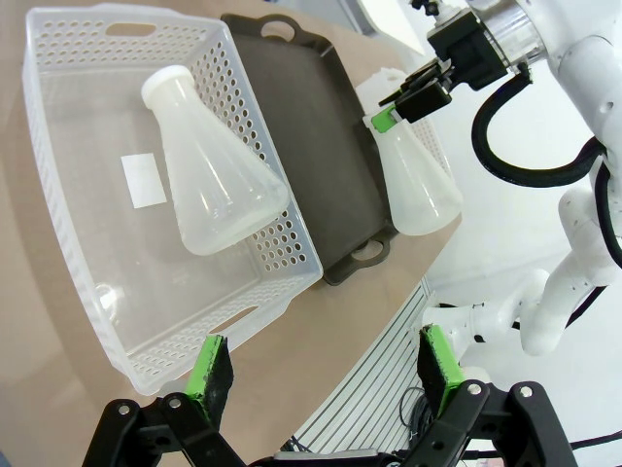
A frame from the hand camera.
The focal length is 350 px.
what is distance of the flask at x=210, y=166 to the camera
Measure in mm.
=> 275 millimeters.
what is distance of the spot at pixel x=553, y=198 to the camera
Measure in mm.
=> 1323 millimeters.
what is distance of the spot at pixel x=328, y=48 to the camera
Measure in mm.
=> 593 millimeters.
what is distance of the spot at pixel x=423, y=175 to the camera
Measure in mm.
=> 418 millimeters.
